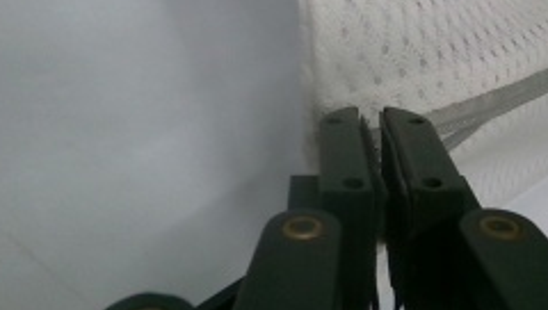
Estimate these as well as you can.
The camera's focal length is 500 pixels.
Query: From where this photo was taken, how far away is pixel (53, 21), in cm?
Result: about 13.3 cm
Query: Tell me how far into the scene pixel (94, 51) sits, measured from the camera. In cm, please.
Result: about 13.8 cm
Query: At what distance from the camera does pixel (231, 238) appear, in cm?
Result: about 15.4 cm
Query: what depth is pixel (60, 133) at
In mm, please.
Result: about 133 mm
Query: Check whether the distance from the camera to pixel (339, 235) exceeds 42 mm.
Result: yes
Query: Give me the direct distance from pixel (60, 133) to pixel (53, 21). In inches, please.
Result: about 1.2 in
